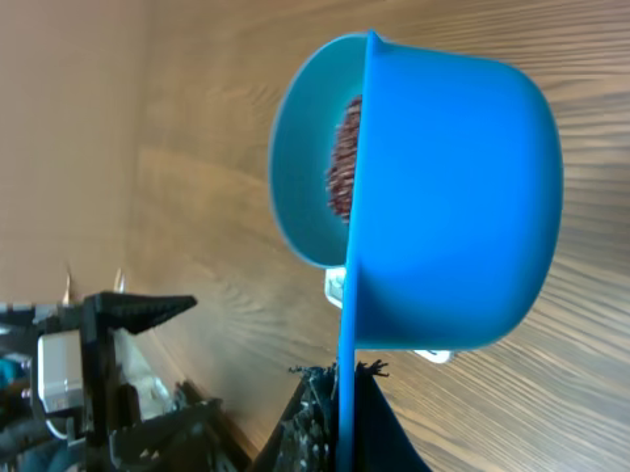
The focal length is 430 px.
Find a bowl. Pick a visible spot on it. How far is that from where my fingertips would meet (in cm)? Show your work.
Where the fingertips would meet: at (347, 390), depth ≈ 9.5 cm
Bowl: at (327, 84), depth ≈ 35.0 cm
Forward = object depth − fingertip depth = 35.0 − 9.5 = 25.5 cm
Right of the fingertips ≈ -1.7 cm
Down from the fingertips ≈ -15.8 cm
Distance = √(forward² + right² + down²) = √(25.5² + (-1.7)² + (-15.8)²) = 30.0 cm
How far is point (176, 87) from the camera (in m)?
0.804
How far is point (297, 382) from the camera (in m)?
0.493
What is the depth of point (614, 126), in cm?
26.6
